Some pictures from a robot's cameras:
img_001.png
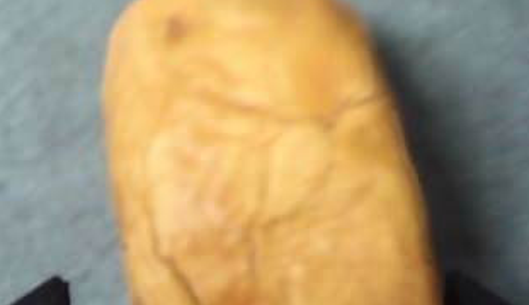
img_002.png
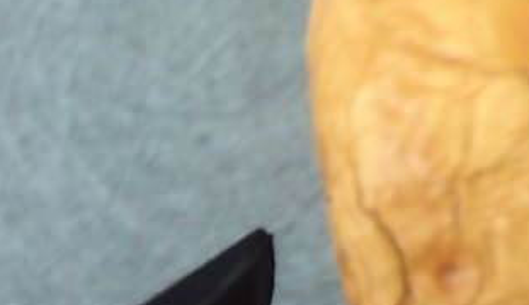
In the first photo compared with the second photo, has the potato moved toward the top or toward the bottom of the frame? toward the bottom
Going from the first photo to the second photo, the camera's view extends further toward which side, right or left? left
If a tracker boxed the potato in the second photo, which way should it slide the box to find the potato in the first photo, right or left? left
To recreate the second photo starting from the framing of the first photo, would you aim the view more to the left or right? left
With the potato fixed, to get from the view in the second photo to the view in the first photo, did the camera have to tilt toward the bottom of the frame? no
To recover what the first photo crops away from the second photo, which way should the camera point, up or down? down
